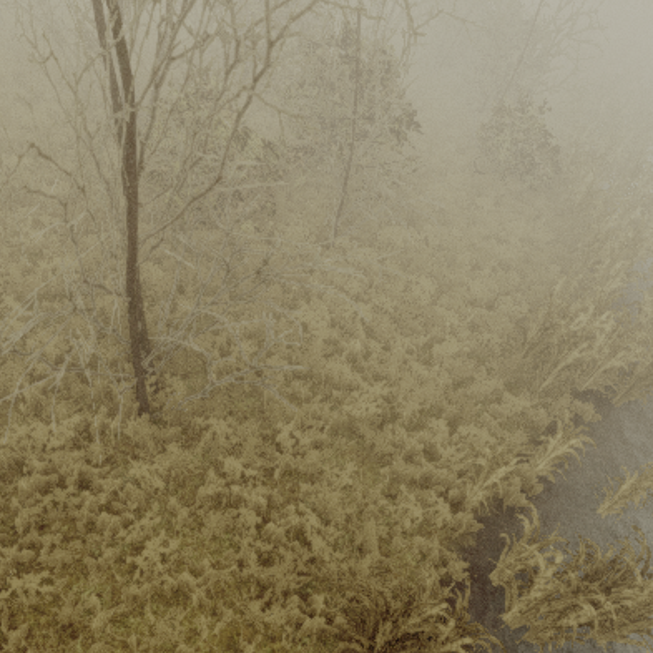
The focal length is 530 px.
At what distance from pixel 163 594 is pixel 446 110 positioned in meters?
18.8

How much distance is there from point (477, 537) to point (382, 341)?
379 centimetres

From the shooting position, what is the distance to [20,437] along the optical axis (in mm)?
7332

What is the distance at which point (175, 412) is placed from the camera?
7694 mm

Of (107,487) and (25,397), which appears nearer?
(107,487)

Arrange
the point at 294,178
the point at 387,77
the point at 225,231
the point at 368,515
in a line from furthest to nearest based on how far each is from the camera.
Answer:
the point at 294,178
the point at 387,77
the point at 225,231
the point at 368,515

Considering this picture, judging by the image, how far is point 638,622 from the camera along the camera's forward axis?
6.27 meters

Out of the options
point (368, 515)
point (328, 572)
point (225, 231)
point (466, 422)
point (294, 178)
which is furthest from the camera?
point (294, 178)

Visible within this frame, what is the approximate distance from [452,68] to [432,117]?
7202 mm

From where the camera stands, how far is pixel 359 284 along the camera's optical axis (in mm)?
10766

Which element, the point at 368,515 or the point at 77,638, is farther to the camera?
the point at 368,515

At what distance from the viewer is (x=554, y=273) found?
39.4 ft

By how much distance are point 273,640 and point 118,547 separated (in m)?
2.13

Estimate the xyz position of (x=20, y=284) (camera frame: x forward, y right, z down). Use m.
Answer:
(8.83, -4.85, -0.67)

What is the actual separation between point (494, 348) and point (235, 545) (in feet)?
19.9

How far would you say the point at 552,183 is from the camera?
1635cm

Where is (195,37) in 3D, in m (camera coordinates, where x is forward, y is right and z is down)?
(4.82, -1.16, -2.61)

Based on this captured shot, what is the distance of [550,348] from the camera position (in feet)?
32.1

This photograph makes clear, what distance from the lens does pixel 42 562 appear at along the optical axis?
245 inches

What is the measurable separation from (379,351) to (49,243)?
631 cm

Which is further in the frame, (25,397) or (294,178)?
(294,178)

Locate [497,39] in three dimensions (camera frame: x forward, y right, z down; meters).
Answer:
(14.93, 4.99, -8.33)

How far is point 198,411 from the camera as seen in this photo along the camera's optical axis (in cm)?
778
